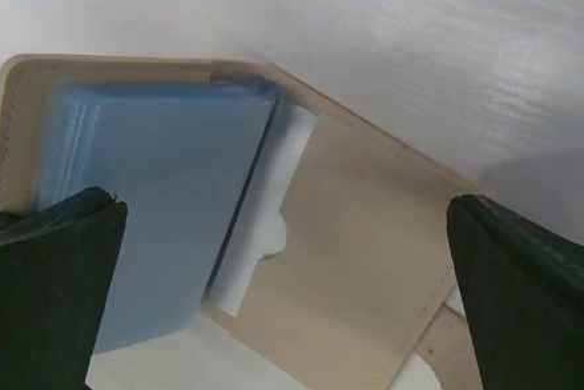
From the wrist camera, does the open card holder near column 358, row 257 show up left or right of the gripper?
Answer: right
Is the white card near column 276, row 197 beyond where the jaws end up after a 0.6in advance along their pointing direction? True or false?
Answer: True
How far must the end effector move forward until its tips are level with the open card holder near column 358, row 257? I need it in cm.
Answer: 0.7
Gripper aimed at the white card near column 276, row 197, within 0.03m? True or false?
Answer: False
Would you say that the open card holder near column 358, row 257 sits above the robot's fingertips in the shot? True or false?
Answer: False
